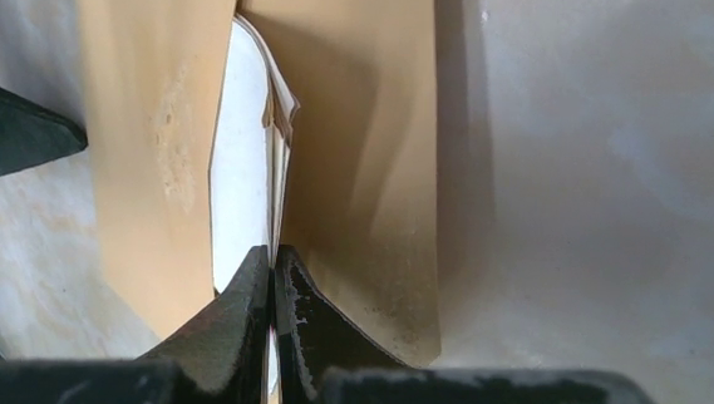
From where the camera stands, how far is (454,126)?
0.115m

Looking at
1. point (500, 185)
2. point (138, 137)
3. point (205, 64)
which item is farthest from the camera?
point (138, 137)

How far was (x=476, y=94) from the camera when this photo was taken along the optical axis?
11.0 cm

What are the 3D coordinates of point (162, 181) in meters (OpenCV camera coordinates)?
(-0.071, -0.007, 0.190)

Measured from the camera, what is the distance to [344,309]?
15.2 centimetres

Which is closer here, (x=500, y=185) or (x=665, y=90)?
(x=665, y=90)

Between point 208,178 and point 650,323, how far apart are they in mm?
122

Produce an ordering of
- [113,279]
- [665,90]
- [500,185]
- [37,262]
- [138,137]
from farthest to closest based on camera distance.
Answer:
[37,262], [113,279], [138,137], [500,185], [665,90]

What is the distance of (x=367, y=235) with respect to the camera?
5.43 inches

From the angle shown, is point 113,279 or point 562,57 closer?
point 562,57

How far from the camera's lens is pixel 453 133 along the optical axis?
0.116 m

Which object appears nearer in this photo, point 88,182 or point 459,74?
point 459,74

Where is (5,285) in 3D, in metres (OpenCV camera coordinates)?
(-0.275, 0.066, 0.396)

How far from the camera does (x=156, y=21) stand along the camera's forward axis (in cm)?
15.9

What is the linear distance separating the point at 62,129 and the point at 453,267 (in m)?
0.169

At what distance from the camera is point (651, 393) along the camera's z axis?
0.113 metres

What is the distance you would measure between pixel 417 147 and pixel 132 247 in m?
0.155

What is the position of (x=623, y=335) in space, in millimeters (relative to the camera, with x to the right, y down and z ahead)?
(51, 26, 112)

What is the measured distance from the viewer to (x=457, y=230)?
0.409ft

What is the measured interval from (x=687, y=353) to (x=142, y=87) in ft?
0.536

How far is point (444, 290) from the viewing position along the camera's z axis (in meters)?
0.133

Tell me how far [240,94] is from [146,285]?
12.6 centimetres
